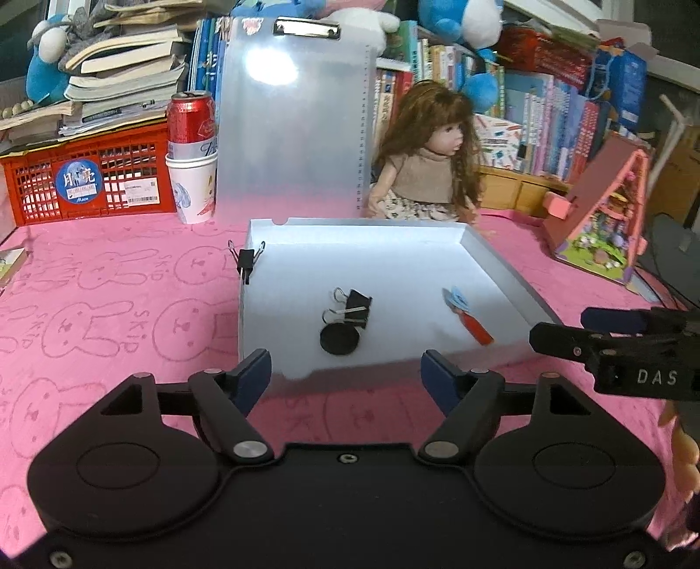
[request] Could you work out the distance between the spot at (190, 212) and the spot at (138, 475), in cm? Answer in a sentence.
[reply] The distance of the spot at (190, 212) from the spot at (138, 475) is about 42.5 cm.
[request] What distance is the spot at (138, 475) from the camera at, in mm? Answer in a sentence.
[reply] The range from the camera to the spot at (138, 475) is 44 mm.
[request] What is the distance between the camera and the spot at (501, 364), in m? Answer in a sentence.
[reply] The range from the camera to the spot at (501, 364) is 0.264 m.
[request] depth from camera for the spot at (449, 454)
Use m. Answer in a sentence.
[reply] Seen from the camera, the spot at (449, 454) lies at a depth of 0.057 m.
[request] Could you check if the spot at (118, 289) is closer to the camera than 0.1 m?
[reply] No
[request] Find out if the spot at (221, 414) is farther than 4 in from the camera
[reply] No
